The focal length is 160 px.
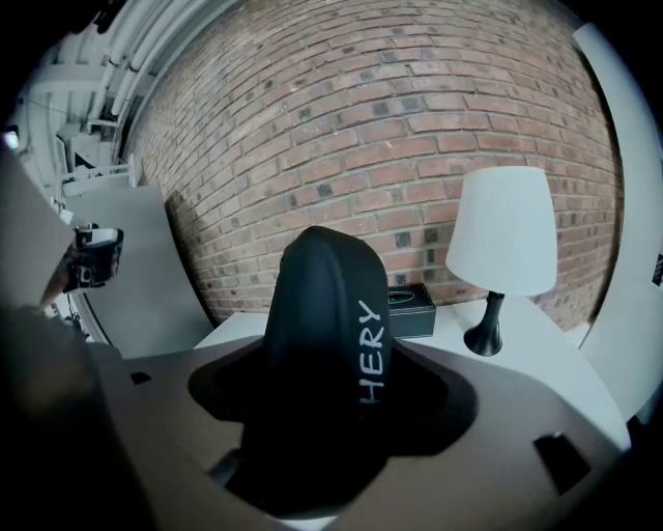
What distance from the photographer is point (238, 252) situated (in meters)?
0.582

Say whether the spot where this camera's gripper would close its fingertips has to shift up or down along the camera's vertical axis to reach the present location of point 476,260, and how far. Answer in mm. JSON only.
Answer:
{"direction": "up", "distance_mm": 57}

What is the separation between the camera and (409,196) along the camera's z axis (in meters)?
0.360

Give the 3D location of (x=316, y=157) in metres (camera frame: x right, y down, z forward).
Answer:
(-0.041, -0.295, 0.383)

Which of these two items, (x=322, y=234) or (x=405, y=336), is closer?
(x=322, y=234)

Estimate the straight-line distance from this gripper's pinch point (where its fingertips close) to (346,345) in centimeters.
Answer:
3.3

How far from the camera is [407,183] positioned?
0.350m

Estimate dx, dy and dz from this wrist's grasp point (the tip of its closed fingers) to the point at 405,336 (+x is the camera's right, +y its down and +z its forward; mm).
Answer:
(199, 136, 251)

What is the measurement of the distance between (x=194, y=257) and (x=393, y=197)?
983mm

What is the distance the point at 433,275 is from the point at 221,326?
901mm

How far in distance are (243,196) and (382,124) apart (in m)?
0.488

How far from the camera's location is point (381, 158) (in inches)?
13.53

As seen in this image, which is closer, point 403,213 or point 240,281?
point 403,213

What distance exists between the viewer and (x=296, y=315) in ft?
0.300

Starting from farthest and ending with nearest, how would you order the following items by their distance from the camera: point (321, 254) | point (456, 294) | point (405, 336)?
point (456, 294), point (405, 336), point (321, 254)

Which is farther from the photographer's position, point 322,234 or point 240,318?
point 240,318

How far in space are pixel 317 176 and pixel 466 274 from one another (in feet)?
1.365

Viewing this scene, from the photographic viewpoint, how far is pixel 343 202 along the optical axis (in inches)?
16.22

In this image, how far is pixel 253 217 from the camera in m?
0.504

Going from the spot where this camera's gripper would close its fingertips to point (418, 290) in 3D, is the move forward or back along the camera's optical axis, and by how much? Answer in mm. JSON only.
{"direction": "forward", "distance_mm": 284}

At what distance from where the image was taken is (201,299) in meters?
0.828

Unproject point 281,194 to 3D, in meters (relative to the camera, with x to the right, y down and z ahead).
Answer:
(-0.156, -0.215, 0.452)

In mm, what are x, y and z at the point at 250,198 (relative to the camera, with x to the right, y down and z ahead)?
(-280, -223, 481)

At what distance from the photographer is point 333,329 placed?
83 millimetres

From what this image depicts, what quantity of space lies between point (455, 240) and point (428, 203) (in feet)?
0.521

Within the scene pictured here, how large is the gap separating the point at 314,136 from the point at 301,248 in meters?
0.430

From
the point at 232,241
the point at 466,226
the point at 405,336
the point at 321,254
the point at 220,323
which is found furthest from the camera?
the point at 220,323
